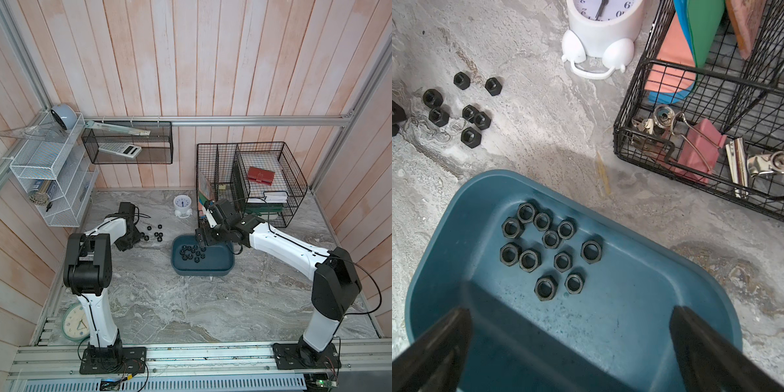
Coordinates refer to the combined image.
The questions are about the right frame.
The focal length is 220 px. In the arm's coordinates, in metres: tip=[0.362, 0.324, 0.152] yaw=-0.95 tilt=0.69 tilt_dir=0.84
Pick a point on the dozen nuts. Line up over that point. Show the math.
Dozen nuts: at (529, 261)
Spot straight below the gripper: (597, 276)
Gap right in the image ≈ -0.071 m
Gap up in the image ≈ 0.012 m
Image right, in the arm's axes = (cos(yaw), sin(yaw)) = (cos(-0.95), sin(-0.95)) = (0.582, -0.813)
Image up, in the arm's axes = (-sin(yaw), cos(yaw)) = (0.813, 0.582)
Move = gap right × image right + gap up × image up = -0.071 × (0.582, -0.813) + 0.012 × (0.813, 0.582) = (-0.032, 0.065) m
Goal = tip + move = (0.362, 0.324) + (-0.032, 0.065) = (0.330, 0.389) m
Length of the move = √((-0.032)² + 0.065²) = 0.072 m
Lined up to begin with (within 0.02 m)? 0.072 ≥ 0.02, so no
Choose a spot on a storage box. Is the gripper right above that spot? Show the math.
Storage box: at (637, 305)
Spot straight below the gripper: (597, 276)
Gap right in the image ≈ 0.039 m
Gap up in the image ≈ -0.025 m
Image right, in the arm's axes = (cos(yaw), sin(yaw)) = (cos(-0.95), sin(-0.95)) = (0.582, -0.813)
Image up, in the arm's axes = (-sin(yaw), cos(yaw)) = (0.813, 0.582)
Move = gap right × image right + gap up × image up = 0.039 × (0.582, -0.813) + (-0.025) × (0.813, 0.582) = (0.002, -0.046) m
Goal = tip + move = (0.362, 0.324) + (0.002, -0.046) = (0.364, 0.278) m
Length of the move = √(0.002² + (-0.046)²) = 0.046 m
Lined up (within 0.02 m)? 0.046 ≥ 0.02, so no
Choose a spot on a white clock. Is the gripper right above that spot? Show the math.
White clock: at (603, 31)
Spot straight below the gripper: (597, 276)
Gap right in the image ≈ 0.012 m
Gap up in the image ≈ 0.236 m
Image right, in the arm's axes = (cos(yaw), sin(yaw)) = (cos(-0.95), sin(-0.95)) = (0.582, -0.813)
Image up, in the arm's axes = (-sin(yaw), cos(yaw)) = (0.813, 0.582)
Move = gap right × image right + gap up × image up = 0.012 × (0.582, -0.813) + 0.236 × (0.813, 0.582) = (0.199, 0.128) m
Goal = tip + move = (0.362, 0.324) + (0.199, 0.128) = (0.561, 0.452) m
Length of the move = √(0.199² + 0.128²) = 0.237 m
Lined up (within 0.02 m)? 0.237 ≥ 0.02, so no
